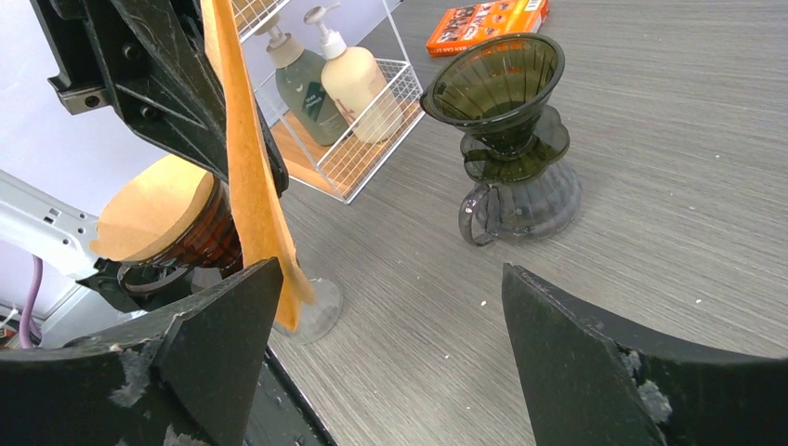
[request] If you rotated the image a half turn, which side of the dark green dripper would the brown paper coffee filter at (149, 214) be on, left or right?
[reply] right
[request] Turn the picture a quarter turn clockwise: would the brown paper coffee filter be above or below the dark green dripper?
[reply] above
